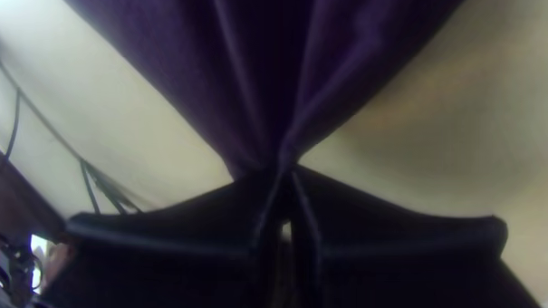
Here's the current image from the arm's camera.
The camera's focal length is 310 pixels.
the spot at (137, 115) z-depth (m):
0.18
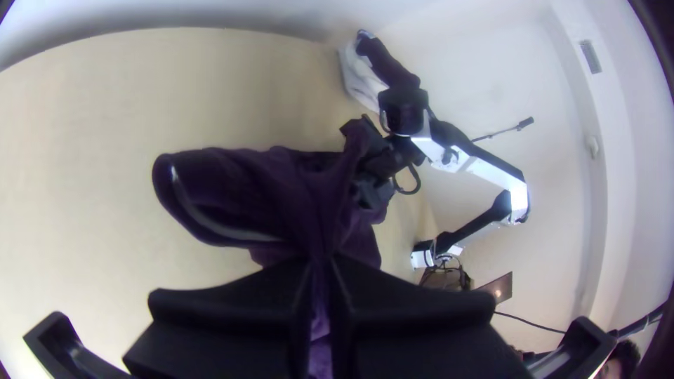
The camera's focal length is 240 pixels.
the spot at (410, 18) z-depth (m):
0.87
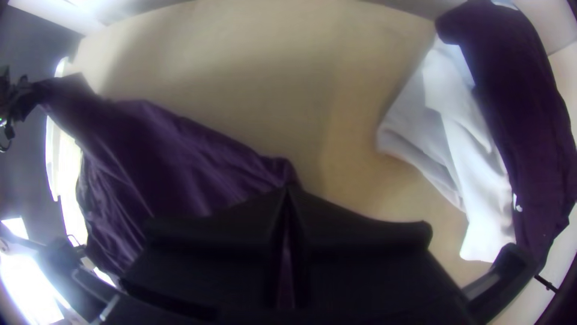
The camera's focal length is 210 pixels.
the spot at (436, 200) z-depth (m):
0.18
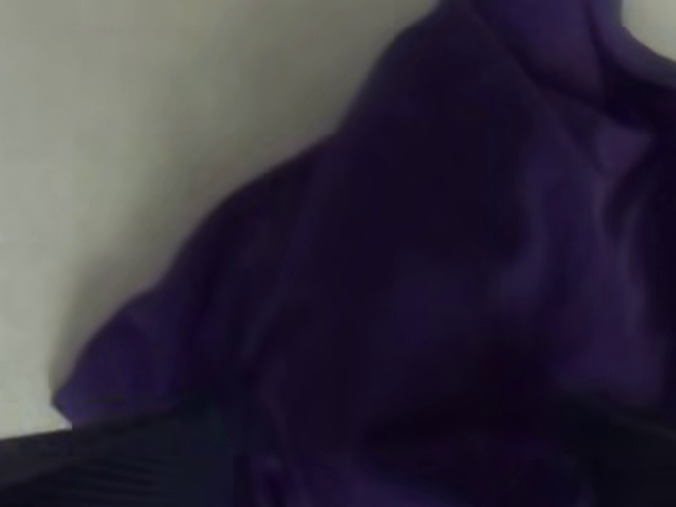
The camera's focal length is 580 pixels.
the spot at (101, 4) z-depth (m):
0.20
